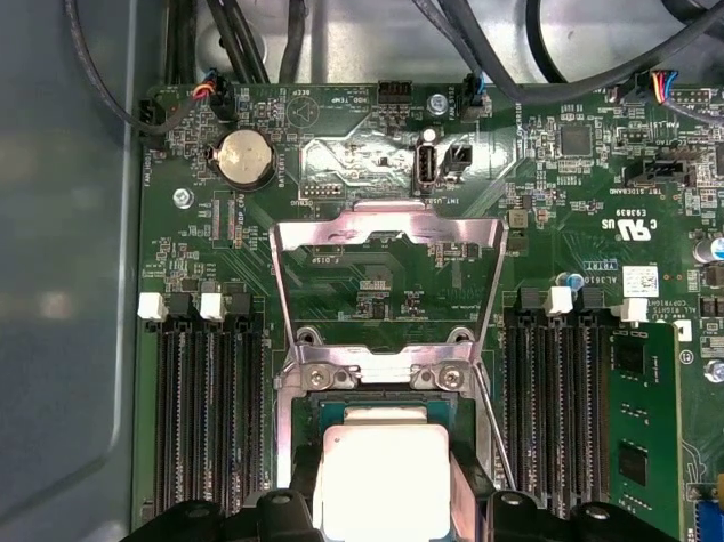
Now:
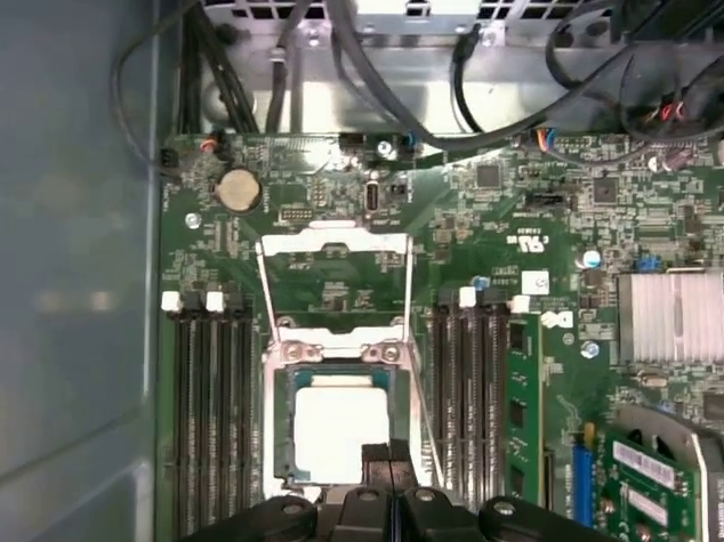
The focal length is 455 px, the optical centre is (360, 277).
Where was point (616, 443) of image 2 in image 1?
out of view
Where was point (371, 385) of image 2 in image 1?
[425, 419]
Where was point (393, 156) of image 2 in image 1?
[449, 115]
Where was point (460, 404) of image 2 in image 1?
[544, 445]
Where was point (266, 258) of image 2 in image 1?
[285, 251]
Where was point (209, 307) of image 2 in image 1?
[204, 314]
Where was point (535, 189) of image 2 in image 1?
[639, 158]
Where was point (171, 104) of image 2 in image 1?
[157, 49]
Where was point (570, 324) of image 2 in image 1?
[688, 337]
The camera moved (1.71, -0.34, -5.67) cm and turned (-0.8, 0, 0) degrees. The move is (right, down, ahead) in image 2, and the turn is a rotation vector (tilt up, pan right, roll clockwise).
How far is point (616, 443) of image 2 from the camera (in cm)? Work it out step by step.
Match in image 1: out of view, so can't triangulate
Depth by eye ≈ 18.8 cm
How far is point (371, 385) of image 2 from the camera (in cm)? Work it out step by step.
Match in image 1: (425, 419)
Lens distortion: small
With the camera's turn undone = (425, 419) rotated by (0.8, 0, 0) degrees = (425, 412)
Parallax in x = 425 - 371 = 54 px
Pixels from centre = 425 - 360 = 65 px
Depth = (focal length × move right - pixels from centre × move ahead) / parallax = (455 × 1.71 - 65 × (-5.67)) / 54 = (778.05 - (-368.55)) / 54 = 1146.6 / 54 = 21.2 cm
